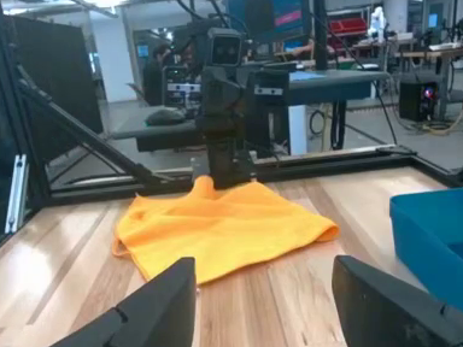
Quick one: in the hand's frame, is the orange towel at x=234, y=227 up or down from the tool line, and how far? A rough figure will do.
17 cm down
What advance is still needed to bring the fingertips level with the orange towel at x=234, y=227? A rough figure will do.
approximately 40 cm
